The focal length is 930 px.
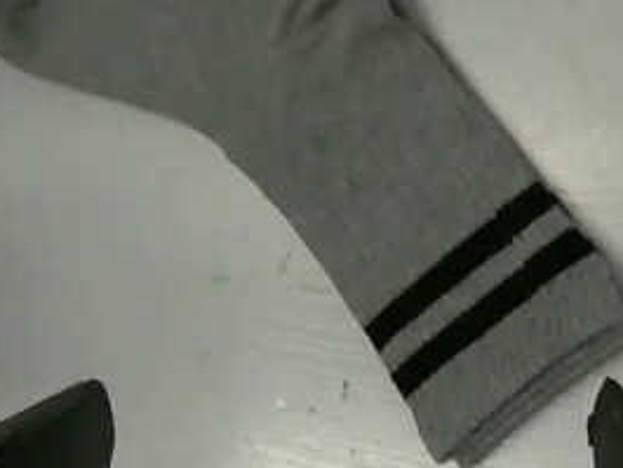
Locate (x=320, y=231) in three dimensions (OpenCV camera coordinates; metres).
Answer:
(0.004, -0.001, 0.333)

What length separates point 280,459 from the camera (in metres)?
0.339

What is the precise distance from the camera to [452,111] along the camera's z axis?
1.014 ft

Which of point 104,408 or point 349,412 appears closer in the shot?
point 104,408

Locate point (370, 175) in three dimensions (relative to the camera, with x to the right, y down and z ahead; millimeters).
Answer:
(21, -20, 324)

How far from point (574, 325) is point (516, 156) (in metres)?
0.058

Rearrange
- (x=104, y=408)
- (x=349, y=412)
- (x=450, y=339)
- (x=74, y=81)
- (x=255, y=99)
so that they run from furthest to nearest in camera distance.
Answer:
(x=74, y=81) > (x=255, y=99) > (x=349, y=412) > (x=450, y=339) > (x=104, y=408)

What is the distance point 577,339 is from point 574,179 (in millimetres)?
50

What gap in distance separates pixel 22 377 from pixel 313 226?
6.46 inches

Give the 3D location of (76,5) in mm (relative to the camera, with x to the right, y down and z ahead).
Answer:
(-98, -96, 404)

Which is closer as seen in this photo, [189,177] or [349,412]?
[349,412]

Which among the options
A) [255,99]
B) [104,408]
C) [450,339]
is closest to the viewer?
[104,408]

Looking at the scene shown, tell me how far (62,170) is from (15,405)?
0.107m

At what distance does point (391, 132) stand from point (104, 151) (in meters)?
0.134

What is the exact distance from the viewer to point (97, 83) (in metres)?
0.397

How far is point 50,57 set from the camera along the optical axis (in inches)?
16.14

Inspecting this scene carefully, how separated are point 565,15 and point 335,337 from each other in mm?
134

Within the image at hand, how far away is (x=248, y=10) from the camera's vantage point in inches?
13.90

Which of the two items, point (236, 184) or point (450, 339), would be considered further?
point (236, 184)

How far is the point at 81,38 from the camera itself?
402 mm

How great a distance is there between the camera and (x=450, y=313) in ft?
0.995

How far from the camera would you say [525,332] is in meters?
0.287

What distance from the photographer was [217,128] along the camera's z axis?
361 mm
